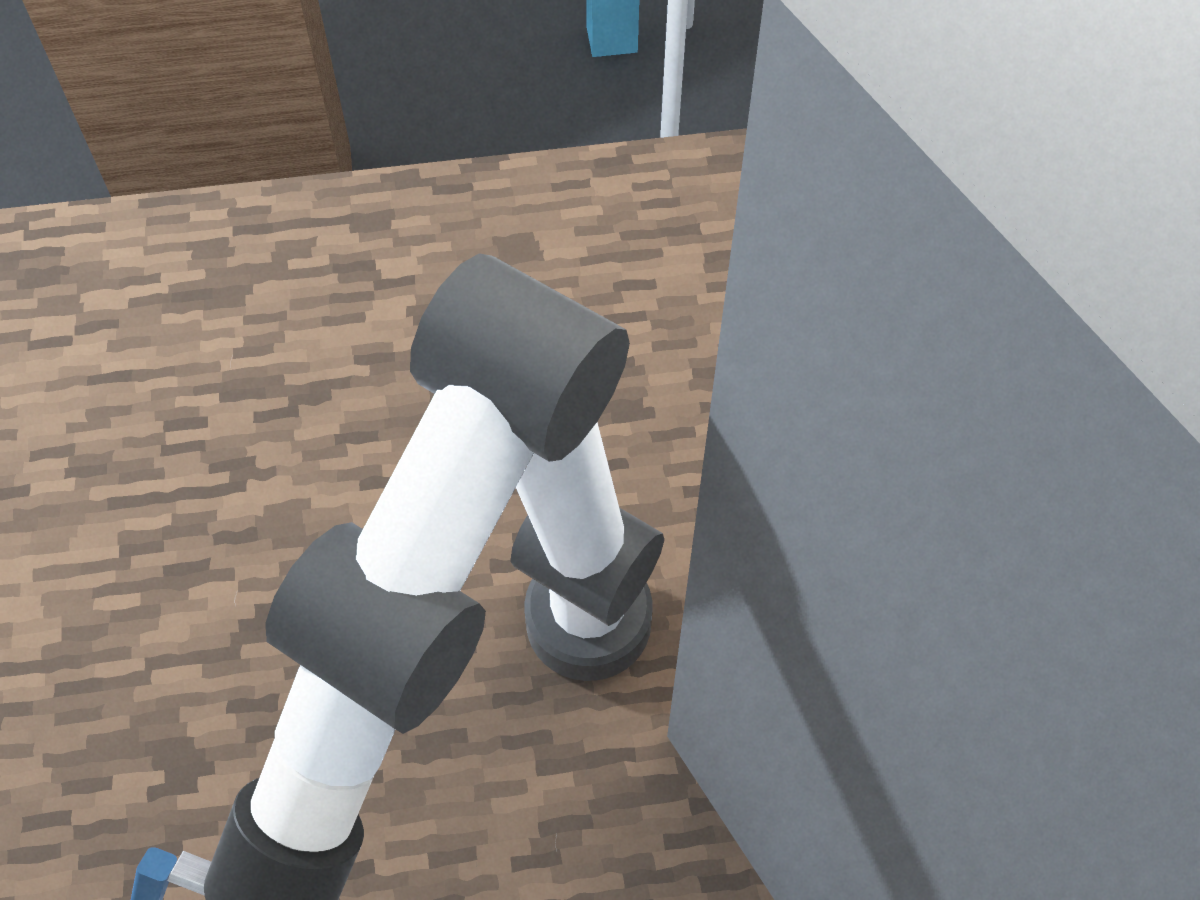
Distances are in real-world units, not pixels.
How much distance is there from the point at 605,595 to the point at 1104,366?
0.533 meters

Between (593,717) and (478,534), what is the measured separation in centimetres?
36.8

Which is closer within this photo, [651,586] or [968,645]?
[968,645]

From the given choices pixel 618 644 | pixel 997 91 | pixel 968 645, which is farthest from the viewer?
pixel 618 644

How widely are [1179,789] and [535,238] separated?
0.823 m

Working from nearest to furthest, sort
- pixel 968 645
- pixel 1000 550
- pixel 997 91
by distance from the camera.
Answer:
1. pixel 997 91
2. pixel 1000 550
3. pixel 968 645

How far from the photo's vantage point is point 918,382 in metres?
0.421

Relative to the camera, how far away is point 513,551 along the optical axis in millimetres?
869

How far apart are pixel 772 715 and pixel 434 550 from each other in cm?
20.8

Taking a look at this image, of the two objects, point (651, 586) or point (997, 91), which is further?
point (651, 586)

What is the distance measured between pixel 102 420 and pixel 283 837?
51.3cm

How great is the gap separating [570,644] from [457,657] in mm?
310

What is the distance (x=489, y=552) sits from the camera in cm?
100.9

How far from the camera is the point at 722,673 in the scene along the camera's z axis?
29.67 inches

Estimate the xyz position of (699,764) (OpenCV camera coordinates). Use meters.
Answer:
(0.062, 0.197, 0.898)

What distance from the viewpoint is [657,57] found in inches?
98.59

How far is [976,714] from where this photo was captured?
494 millimetres

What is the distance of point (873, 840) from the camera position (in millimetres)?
660

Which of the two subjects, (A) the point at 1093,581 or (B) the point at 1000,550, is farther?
(B) the point at 1000,550

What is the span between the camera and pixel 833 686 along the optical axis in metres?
0.610

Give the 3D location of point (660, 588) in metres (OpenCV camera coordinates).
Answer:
(0.042, 0.096, 0.996)

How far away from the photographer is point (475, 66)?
98.14 inches

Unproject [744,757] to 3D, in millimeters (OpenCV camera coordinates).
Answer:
(80, 171, 794)
